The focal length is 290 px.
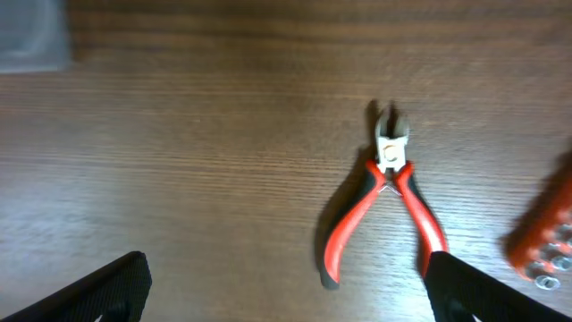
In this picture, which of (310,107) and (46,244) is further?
(46,244)

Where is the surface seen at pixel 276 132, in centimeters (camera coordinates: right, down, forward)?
(-0.4, -1.6, 16.5)

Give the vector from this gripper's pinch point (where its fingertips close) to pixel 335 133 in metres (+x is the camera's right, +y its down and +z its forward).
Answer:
(0.029, -0.050, 0.067)

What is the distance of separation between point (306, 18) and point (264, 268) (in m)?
0.151

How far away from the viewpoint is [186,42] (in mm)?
158

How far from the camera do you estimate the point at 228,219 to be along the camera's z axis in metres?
0.183

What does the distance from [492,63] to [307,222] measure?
5.12 inches

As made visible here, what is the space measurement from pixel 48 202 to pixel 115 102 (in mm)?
89

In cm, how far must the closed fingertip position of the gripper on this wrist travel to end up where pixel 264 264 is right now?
10.0

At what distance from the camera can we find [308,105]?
0.160m

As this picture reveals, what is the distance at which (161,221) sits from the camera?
0.188 meters

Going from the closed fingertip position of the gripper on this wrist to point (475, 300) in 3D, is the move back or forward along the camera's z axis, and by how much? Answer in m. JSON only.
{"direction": "back", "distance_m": 0.024}

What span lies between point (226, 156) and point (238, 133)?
16 millimetres

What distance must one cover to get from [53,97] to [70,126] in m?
0.019

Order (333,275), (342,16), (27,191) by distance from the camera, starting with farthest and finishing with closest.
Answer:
(27,191), (333,275), (342,16)

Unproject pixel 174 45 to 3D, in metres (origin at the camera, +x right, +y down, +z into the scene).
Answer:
(-0.060, -0.063, 0.159)

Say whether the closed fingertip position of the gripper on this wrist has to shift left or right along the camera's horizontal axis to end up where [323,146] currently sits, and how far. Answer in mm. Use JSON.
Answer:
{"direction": "right", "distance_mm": 23}

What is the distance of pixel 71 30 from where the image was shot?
6.40 inches

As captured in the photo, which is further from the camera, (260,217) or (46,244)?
(46,244)

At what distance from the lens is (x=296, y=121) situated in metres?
0.162

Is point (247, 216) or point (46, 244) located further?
point (46, 244)

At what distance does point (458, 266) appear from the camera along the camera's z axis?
0.079 m

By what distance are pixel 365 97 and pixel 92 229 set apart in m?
0.195

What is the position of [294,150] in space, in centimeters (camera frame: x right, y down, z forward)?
(0.6, -0.5, 16.7)

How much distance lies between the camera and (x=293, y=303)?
19.4 centimetres

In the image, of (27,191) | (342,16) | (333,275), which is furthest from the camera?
(27,191)

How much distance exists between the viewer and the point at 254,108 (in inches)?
6.42
